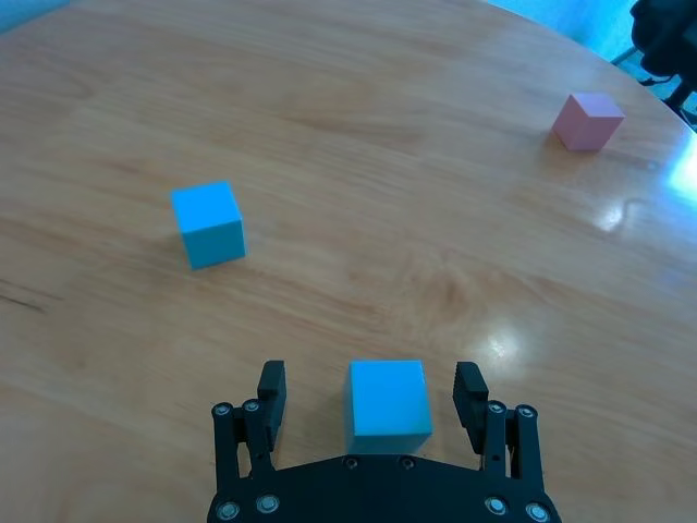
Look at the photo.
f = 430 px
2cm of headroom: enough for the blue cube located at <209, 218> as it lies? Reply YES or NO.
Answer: NO
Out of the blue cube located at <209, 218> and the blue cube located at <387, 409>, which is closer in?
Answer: the blue cube located at <387, 409>
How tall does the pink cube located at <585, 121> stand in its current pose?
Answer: roughly 3.1cm
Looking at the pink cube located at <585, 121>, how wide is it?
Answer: roughly 4.2cm
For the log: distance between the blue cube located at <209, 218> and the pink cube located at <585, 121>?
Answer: roughly 27.1cm
